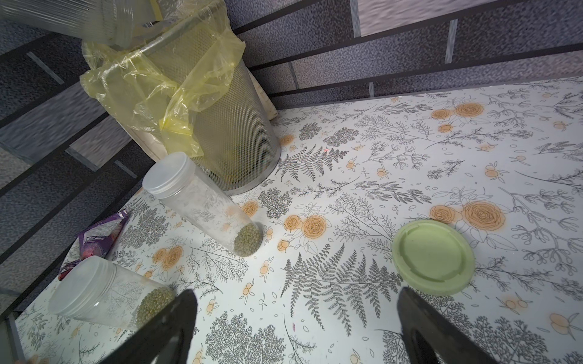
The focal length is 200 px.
Query: In which direction, leftward or rightward from the camera, would a sideways sweep of the pale green lid bring it into contact with the jar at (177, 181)?
Result: Leftward
Query: Counting objects from the left edge of the photo, would the jar be counted before the pale green lid?
Result: Yes
Query: Discarding the one that sits higher in the picture, which of the jar or the pale green lid is kept?
Result: The pale green lid
